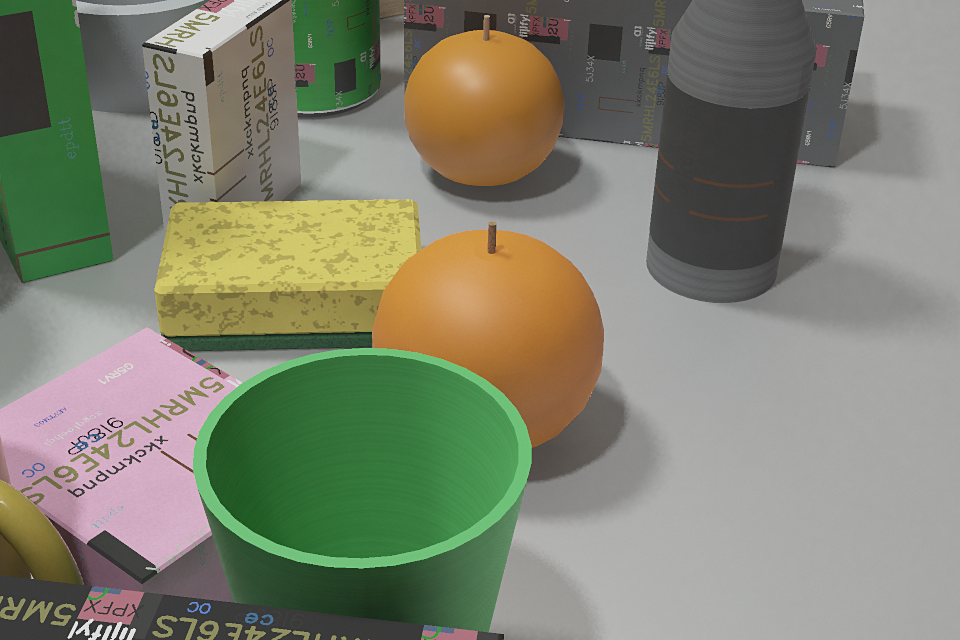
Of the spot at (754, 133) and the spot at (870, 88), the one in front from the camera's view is the spot at (754, 133).
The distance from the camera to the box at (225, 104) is 0.526 m.
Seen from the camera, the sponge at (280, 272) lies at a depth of 0.495 m.
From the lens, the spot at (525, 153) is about 0.575 m away.
